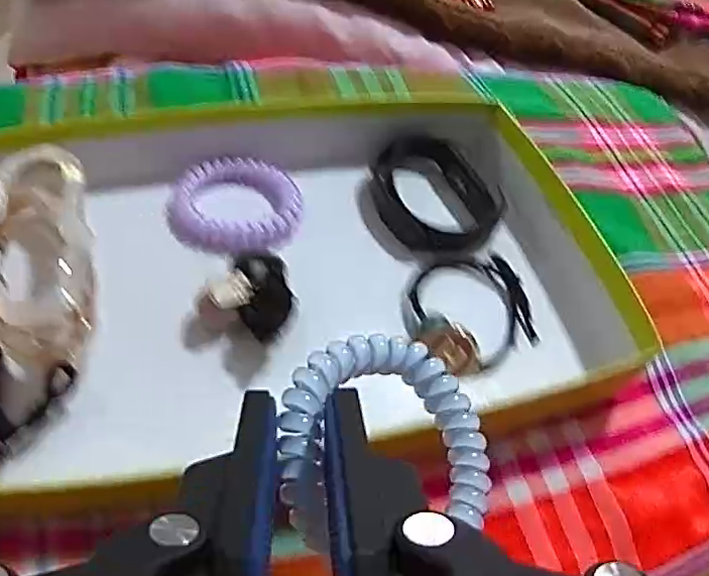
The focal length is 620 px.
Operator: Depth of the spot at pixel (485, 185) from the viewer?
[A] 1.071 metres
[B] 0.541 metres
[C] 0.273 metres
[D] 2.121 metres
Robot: C
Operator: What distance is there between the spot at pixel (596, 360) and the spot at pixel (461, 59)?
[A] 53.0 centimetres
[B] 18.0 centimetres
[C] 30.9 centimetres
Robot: C
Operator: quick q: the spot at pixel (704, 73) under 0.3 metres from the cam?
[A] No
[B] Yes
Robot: A
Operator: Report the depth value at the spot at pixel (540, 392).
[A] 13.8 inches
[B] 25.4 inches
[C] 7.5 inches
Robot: C
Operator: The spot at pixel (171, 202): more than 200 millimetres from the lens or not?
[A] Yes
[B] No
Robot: A
